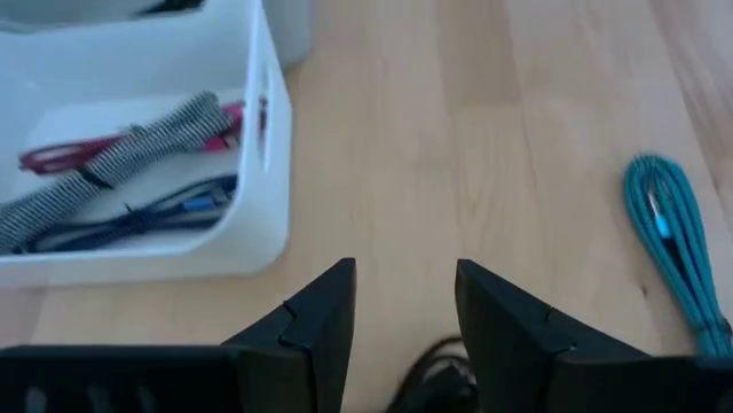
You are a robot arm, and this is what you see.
Is the gripper more to the left than the white bin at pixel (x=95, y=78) is? (Y/N) -> N
Up or down from the gripper's aim in the wrist cam: how far to the white bin? Answer in centimetres. A rough figure will do. -> 5 cm up
Work out how far the white bin is from the camera's viewpoint. Answer in centimetres. A rough figure will do. -> 23 cm
